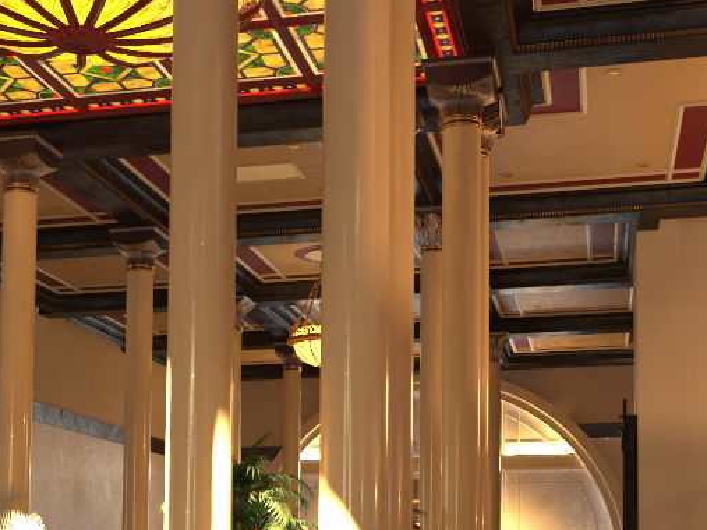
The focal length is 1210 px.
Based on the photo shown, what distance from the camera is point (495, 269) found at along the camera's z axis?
19.9 metres

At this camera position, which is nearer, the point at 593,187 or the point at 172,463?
the point at 172,463

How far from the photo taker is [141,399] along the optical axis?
15899 mm

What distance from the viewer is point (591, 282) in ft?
64.6

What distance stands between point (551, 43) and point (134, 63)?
366 centimetres

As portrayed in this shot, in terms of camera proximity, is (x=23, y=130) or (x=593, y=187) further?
(x=593, y=187)

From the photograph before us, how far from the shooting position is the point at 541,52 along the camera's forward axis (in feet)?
37.1

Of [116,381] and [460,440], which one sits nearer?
[460,440]

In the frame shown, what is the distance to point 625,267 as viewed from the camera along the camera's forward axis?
19566 millimetres

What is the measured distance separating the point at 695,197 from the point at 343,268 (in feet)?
34.7

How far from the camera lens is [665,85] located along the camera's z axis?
12.9 metres

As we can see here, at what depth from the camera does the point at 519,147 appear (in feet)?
47.7

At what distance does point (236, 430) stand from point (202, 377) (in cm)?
1380

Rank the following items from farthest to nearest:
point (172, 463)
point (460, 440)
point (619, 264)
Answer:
1. point (619, 264)
2. point (460, 440)
3. point (172, 463)

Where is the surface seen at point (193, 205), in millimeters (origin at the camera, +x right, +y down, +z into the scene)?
(-835, -292, 6439)

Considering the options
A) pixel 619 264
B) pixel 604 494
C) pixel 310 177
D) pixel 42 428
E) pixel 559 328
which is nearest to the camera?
pixel 310 177

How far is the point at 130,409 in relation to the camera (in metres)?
15.9

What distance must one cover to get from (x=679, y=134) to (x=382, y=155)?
858 cm

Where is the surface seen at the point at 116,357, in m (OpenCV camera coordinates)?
(-4.83, 1.89, 24.89)

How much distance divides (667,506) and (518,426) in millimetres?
11685

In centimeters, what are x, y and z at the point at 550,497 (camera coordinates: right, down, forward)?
(451, 519, 2695)

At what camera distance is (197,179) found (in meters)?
6.47

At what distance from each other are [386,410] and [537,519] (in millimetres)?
21721
